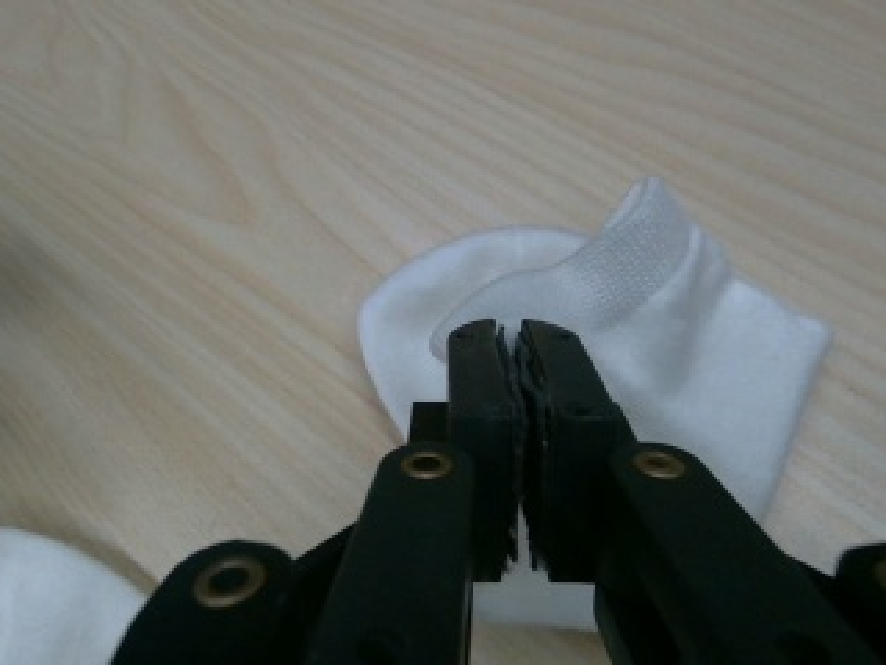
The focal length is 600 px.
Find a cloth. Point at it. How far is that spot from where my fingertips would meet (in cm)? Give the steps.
Where the fingertips would meet: at (503, 367), depth ≈ 11.2 cm
Cloth: at (707, 353), depth ≈ 13.6 cm
Ahead = object depth − fingertip depth = 13.6 − 11.2 = 2.4 cm
Right of the fingertips ≈ 4.8 cm
Down from the fingertips ≈ -0.2 cm
Total distance = √(ahead² + right² + down²) = √(2.4² + 4.8² + (-0.2)²) = 5.4 cm
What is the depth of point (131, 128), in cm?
19.1
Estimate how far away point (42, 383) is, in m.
0.16
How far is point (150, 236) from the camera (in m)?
0.17
